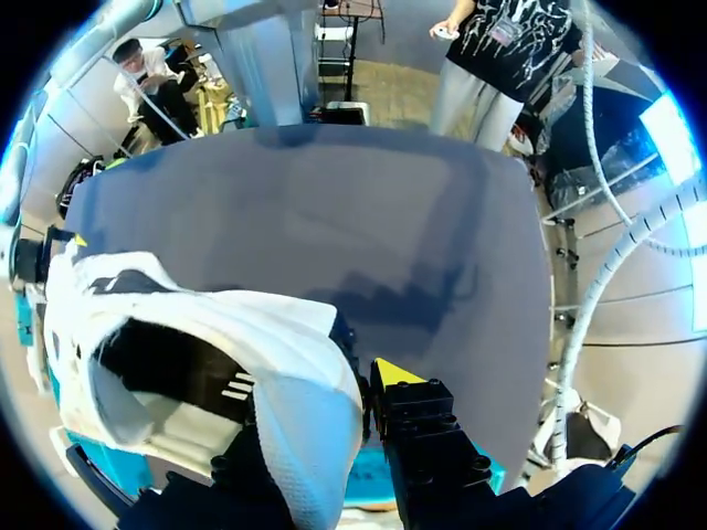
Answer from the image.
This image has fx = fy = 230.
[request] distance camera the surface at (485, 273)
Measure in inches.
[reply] It's 15.8 inches away.
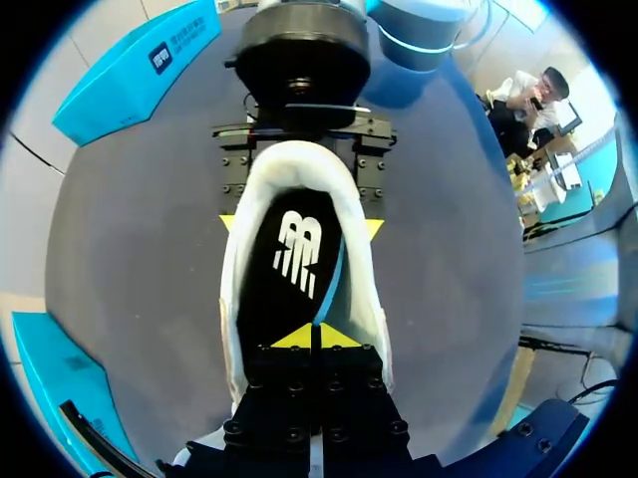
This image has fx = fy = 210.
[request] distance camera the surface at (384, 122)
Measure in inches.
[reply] It's 4.8 inches away.
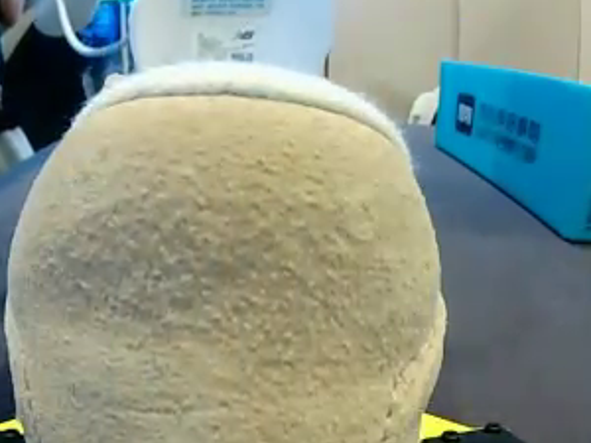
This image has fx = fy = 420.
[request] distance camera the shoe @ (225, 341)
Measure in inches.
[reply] It's 2.0 inches away.
